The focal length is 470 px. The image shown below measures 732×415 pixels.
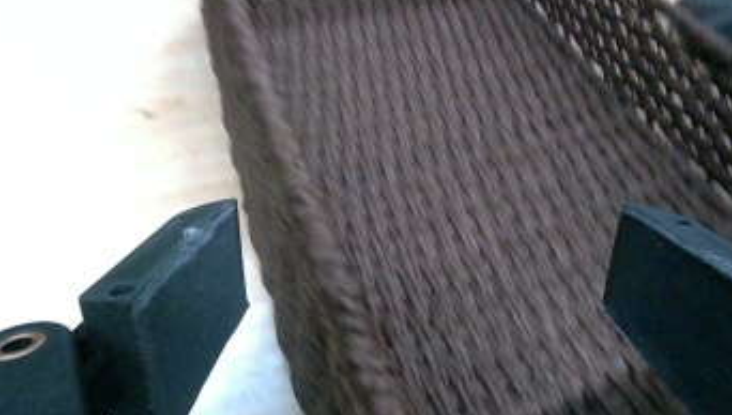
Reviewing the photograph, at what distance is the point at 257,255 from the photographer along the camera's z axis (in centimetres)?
22.7

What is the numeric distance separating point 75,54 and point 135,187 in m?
0.14

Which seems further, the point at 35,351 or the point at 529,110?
the point at 529,110

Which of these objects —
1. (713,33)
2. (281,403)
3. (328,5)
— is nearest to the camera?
(281,403)

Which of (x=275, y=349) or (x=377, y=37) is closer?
(x=275, y=349)

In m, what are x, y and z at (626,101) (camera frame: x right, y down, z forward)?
(0.179, -0.073, 0.312)

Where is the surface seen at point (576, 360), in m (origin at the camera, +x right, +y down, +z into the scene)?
(0.094, 0.068, 0.202)

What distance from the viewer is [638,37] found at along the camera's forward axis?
294mm

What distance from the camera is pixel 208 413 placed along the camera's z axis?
0.18 m

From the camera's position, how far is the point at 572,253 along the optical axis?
238 mm

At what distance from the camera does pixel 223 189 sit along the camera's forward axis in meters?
0.26

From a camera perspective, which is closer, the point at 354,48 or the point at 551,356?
the point at 551,356

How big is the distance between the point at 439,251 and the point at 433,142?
0.258 ft

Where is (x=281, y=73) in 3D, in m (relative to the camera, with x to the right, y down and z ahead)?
(-0.055, -0.088, 0.310)

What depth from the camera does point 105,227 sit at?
23.6 cm

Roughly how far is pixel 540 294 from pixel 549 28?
241 mm

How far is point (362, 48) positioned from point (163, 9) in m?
0.16

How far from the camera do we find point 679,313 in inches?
3.03

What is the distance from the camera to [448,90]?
12.29 inches

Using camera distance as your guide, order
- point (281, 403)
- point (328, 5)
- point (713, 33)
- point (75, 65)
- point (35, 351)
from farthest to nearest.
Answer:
point (328, 5) → point (75, 65) → point (713, 33) → point (281, 403) → point (35, 351)

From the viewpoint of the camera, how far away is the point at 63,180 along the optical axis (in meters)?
0.25

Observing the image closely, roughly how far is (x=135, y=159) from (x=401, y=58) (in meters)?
0.18

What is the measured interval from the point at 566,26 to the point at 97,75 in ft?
1.10
